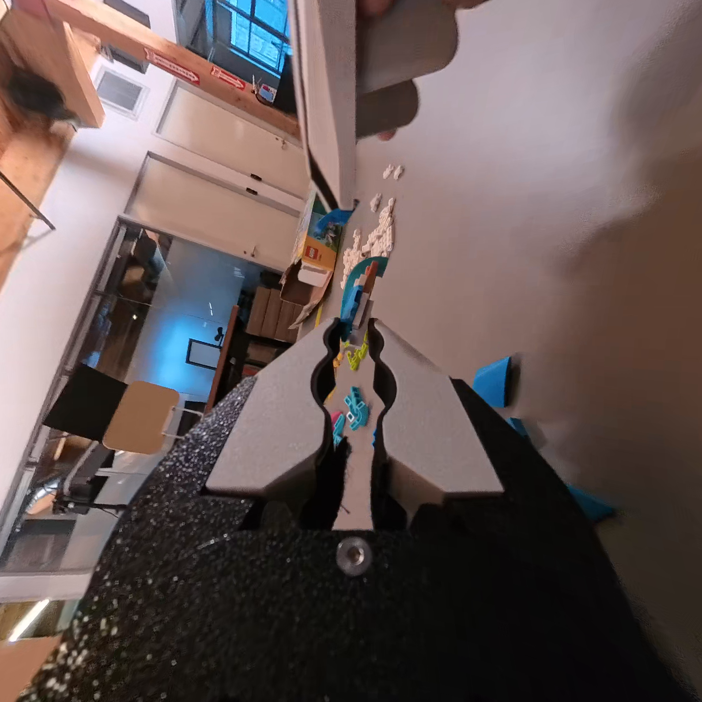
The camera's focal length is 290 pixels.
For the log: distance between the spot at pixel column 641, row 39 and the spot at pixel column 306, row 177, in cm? It's about 520.4 centimetres.
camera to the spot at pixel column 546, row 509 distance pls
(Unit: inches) It's about 2.4 inches away.
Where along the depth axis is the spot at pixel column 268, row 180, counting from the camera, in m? Looks like 4.340 metres.
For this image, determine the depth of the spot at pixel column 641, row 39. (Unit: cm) It's 12.3 centimetres away.
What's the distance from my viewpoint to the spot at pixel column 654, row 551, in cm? Approximately 8.4 centimetres.
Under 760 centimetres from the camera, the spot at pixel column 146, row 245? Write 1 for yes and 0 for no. 1
